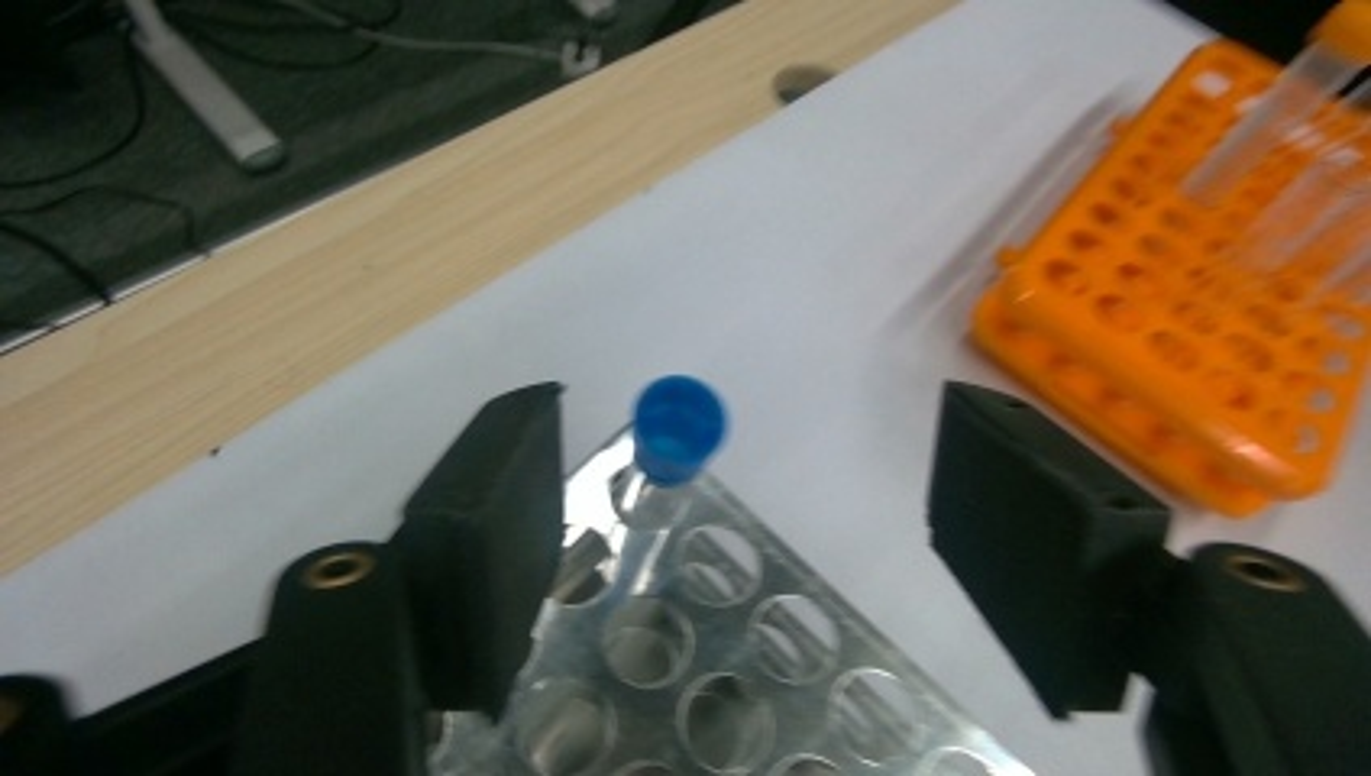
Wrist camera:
- If you were moving the orange rack at x=1172, y=347 instead, would you move it right or left, as the camera sees it, to put it dead centre?
- left
- Suppose the orange rack at x=1172, y=347 and a cup placed at the exact middle of the image trade positions. Which way does the cup travel, left or right?
- right
